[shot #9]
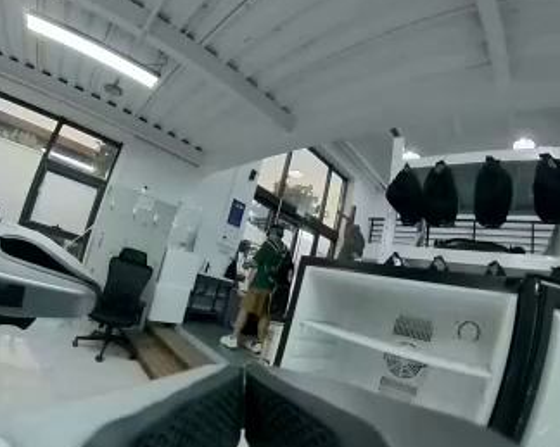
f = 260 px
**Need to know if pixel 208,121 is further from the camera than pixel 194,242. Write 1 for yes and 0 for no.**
0

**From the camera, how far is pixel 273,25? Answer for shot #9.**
Depth: 5.4 ft.

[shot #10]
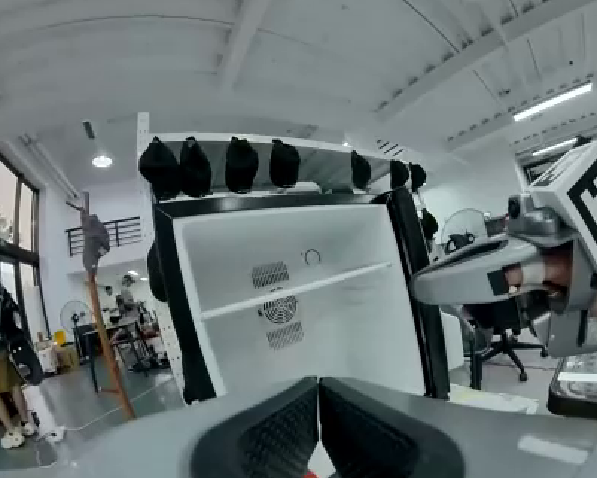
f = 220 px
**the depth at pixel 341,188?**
Pixel 341,188 sits about 5.2 ft away.

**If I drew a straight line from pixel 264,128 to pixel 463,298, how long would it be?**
Somewhere around 8.1 ft.

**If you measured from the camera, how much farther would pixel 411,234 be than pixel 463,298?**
Pixel 411,234 sits 0.9 ft further back.

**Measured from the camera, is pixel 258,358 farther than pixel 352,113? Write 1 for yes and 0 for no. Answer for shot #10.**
0

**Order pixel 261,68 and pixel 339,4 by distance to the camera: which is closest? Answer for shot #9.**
Pixel 339,4 is closer.

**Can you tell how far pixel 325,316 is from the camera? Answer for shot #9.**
Estimated at 1.9 ft.

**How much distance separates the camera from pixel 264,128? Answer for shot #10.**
Looks like 7.4 ft.

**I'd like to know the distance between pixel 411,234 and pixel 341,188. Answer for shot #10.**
About 4.0 ft, straight-line.

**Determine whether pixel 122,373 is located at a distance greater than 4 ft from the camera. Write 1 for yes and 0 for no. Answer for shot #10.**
1

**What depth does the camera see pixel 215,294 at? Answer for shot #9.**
13.1 ft from the camera.

